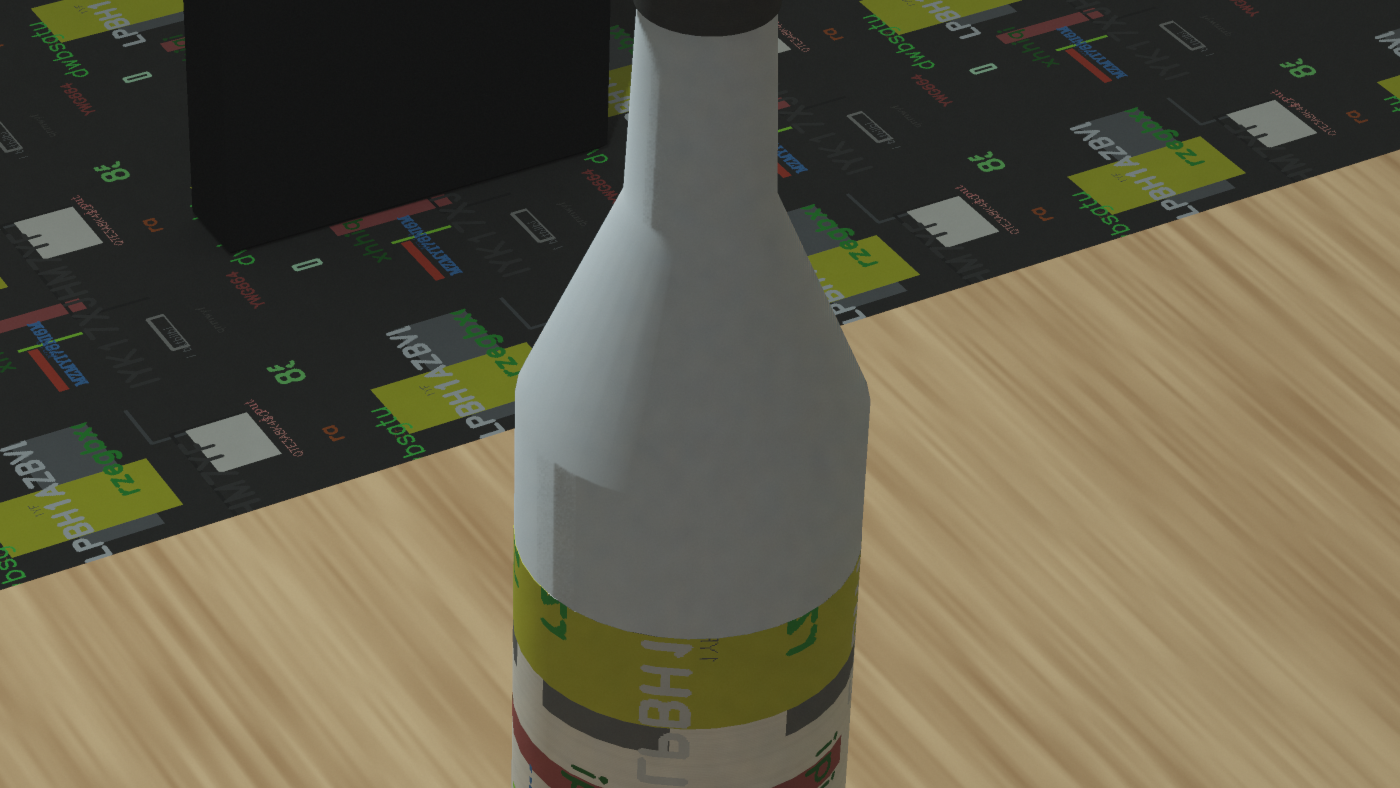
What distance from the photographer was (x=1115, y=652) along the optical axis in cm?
116.0

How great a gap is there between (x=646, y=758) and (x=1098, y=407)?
0.345m

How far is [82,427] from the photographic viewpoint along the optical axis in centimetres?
233.8

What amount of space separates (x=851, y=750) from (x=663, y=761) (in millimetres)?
191

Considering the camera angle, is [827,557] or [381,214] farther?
[381,214]

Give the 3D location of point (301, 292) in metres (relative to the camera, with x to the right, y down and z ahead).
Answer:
(-0.224, -0.057, 2.450)

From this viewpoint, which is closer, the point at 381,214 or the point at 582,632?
the point at 582,632

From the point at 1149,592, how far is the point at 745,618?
28.6 centimetres

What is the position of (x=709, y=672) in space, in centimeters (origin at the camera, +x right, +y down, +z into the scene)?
(0.2, 5.9, 92.5)

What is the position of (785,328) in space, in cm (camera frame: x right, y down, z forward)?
(1.8, -1.4, 89.9)

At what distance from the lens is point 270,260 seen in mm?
2475

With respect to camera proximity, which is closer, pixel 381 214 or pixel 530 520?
pixel 530 520

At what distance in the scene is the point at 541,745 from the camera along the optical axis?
957 millimetres

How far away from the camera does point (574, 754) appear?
0.949m

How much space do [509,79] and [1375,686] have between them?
1416 millimetres

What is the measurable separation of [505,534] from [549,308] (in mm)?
1253

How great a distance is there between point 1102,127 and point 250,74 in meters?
0.533

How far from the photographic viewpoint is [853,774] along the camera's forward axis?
1116 mm

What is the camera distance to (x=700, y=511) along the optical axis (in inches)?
35.44

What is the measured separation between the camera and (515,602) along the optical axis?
95.3 cm

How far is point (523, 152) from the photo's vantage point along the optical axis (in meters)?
2.548
